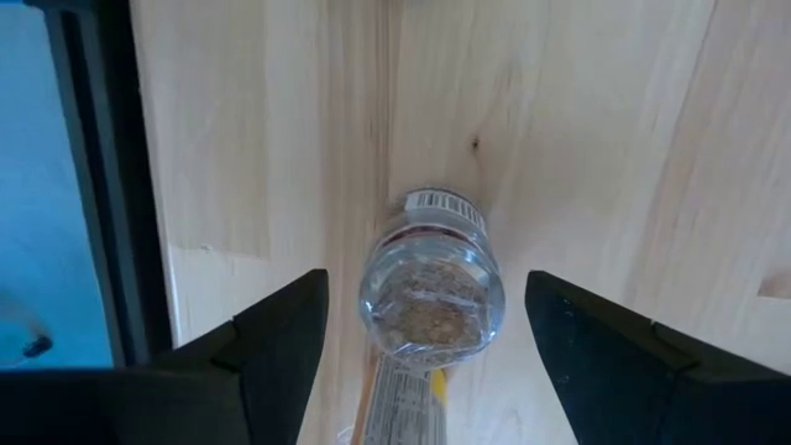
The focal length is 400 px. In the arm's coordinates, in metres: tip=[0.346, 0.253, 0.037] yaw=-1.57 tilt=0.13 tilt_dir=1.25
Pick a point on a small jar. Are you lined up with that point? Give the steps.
Small jar: pixel (433, 297)
Going straight down, the gripper lands at: (432, 288)
Error right in the picture ≈ 0.001 m
Error up in the picture ≈ 0.002 m
Picture right, in the arm's axes = (cos(yaw), sin(yaw)) = (cos(-1.57), sin(-1.57)) = (0.001, -1.000)
Picture up, in the arm's axes = (-sin(yaw), cos(yaw)) = (1.000, 0.001)
Move = error right × picture right + error up × picture up = 0.001 × (0.001, -1.000) + 0.002 × (1.000, 0.001) = (0.002, -0.001) m
Goal = tip + move = (0.346, 0.253) + (0.002, -0.001) = (0.348, 0.252) m
Length of the move = √(0.002² + (-0.001)²) = 0.002 m
Lined up (within 0.02 m)? 0.002 < 0.02, so yes
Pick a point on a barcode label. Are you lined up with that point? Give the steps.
Barcode label: pixel (427, 198)
Going straight down, the gripper lands at: (432, 288)
Error right in the picture ≈ -0.003 m
Error up in the picture ≈ 0.016 m
Picture right, in the arm's axes = (cos(yaw), sin(yaw)) = (cos(-1.57), sin(-1.57)) = (0.001, -1.000)
Picture up, in the arm's axes = (-sin(yaw), cos(yaw)) = (1.000, 0.001)
Move = error right × picture right + error up × picture up = -0.003 × (0.001, -1.000) + 0.016 × (1.000, 0.001) = (0.016, 0.003) m
Goal = tip + move = (0.346, 0.253) + (0.016, 0.003) = (0.362, 0.256) m
Length of the move = √(0.016² + 0.003²) = 0.016 m
Lined up (within 0.02 m)? 0.016 < 0.02, so yes
